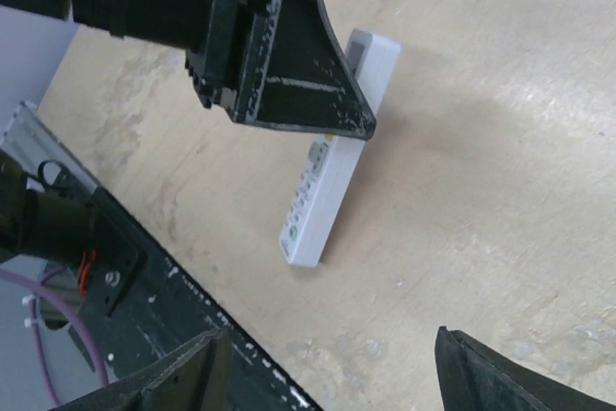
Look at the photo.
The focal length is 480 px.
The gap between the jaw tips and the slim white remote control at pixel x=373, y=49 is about 175 millimetres.
